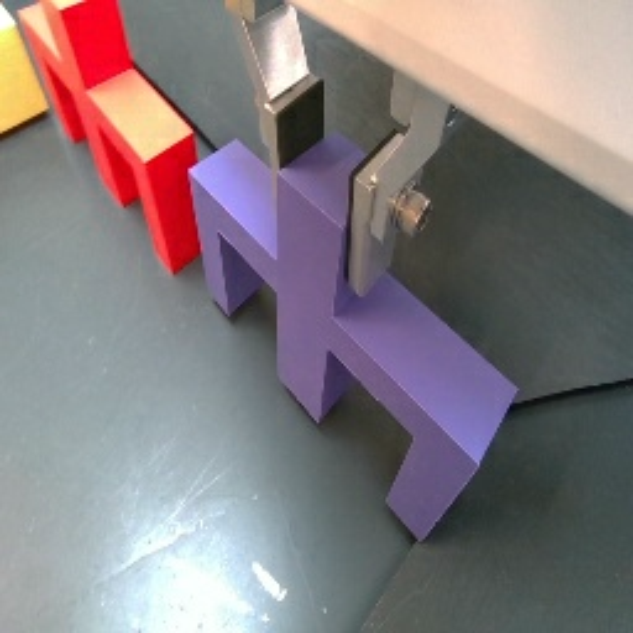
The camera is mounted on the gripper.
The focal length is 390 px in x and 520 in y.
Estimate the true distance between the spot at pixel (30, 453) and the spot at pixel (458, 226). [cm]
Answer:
Just about 24 centimeters.
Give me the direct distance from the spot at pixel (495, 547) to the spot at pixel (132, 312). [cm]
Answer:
About 21 centimeters apart.
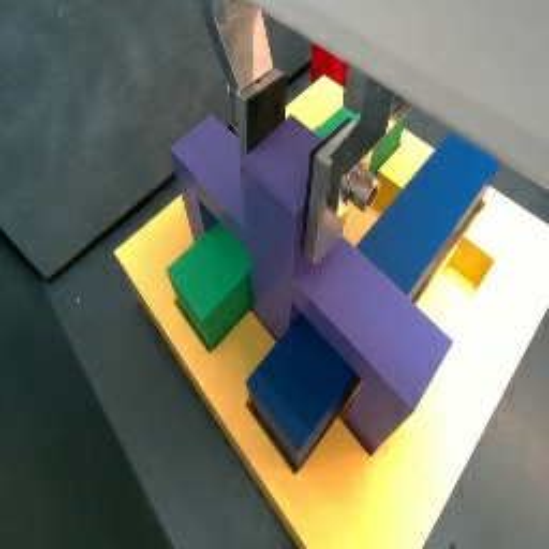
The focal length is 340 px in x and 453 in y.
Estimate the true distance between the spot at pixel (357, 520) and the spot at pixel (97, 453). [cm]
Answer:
Just about 16 centimeters.
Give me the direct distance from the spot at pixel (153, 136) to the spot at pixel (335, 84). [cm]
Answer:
About 18 centimeters apart.
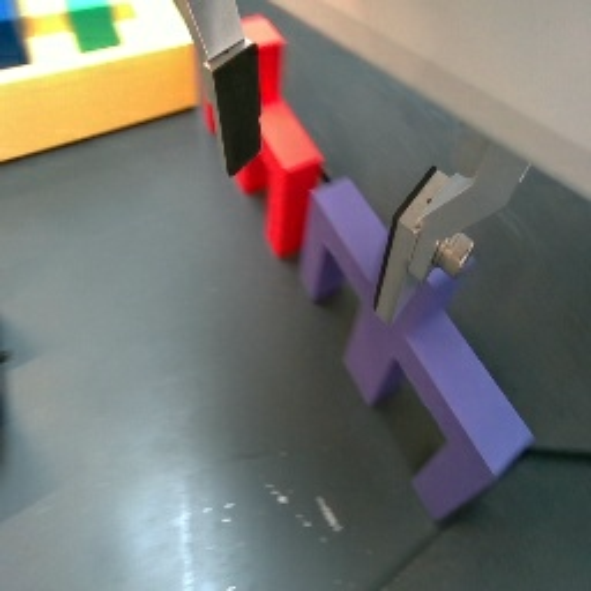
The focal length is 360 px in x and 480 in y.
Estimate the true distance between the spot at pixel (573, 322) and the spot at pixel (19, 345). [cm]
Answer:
Just about 36 centimeters.
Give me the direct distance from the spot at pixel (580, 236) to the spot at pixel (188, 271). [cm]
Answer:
About 27 centimeters apart.
